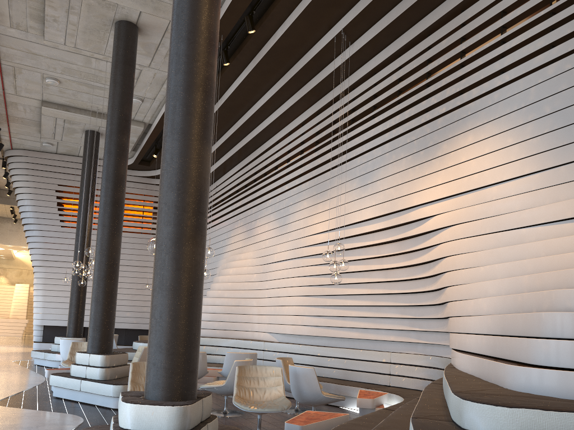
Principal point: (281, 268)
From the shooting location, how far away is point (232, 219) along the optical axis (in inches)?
498

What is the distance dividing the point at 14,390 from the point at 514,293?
758 centimetres

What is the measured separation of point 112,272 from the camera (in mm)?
7541

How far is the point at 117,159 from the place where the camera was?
7704 mm

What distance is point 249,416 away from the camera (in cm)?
677

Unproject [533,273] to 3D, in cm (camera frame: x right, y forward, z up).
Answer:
(231, 452, -5)

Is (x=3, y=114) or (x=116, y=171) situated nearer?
(x=116, y=171)

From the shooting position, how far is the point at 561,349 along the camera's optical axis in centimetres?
307

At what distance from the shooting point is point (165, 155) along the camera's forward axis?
3654 mm

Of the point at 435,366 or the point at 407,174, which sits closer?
the point at 407,174

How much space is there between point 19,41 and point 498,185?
28.1ft

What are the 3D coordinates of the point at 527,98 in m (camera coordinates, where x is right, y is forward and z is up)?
(2.51, 5.05, 1.74)

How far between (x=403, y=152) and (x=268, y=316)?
15.5 feet

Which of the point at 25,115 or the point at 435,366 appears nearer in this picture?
the point at 435,366

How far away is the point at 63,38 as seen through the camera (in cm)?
855

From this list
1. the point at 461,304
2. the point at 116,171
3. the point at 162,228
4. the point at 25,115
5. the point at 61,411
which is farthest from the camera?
the point at 25,115

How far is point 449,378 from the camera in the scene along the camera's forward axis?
12.7ft

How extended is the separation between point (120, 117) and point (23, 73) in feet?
13.1

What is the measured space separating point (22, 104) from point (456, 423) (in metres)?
12.3

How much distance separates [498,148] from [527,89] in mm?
634

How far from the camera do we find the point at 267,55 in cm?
834

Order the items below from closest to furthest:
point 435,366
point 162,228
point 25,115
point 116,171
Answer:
point 162,228 → point 435,366 → point 116,171 → point 25,115

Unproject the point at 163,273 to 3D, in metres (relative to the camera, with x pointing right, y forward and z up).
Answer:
(-0.84, 3.52, -0.04)
